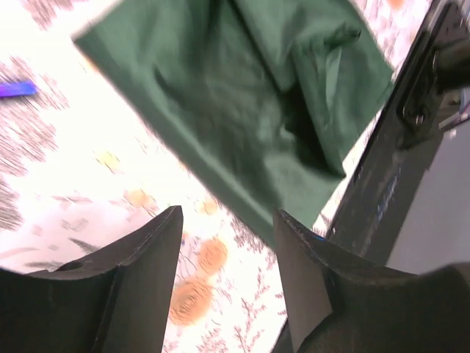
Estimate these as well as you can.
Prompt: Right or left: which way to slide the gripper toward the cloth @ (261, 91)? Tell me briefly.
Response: Pretty sure it's right.

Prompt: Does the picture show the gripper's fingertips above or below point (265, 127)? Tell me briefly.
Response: In the picture, the gripper's fingertips are below point (265, 127).

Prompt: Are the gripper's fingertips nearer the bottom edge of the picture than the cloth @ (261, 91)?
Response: Yes.

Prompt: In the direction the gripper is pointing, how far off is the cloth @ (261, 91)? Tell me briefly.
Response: Roughly 0.138 metres ahead of the tips.

